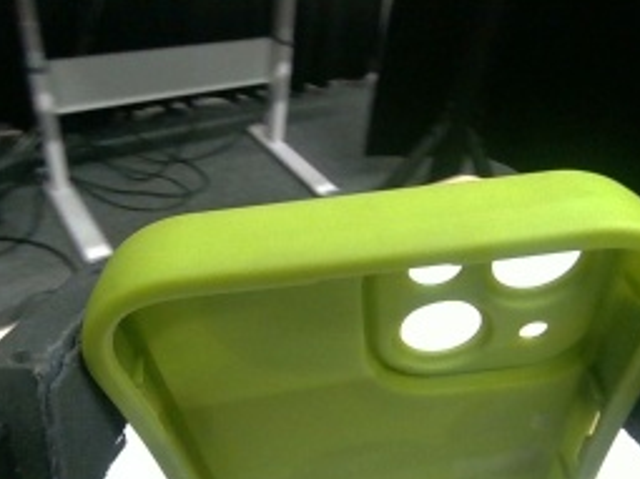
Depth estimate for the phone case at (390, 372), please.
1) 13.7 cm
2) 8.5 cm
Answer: 2
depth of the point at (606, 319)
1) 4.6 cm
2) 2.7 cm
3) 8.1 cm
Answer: 3
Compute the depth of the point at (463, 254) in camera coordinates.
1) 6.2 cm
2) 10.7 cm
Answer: 1
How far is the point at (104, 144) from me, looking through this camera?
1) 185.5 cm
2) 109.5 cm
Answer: 1
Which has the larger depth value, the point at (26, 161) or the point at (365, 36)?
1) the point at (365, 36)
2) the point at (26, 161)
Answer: 1
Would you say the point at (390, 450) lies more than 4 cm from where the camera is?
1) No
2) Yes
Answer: 2
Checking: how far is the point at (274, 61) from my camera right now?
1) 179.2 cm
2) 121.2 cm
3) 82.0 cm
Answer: 1
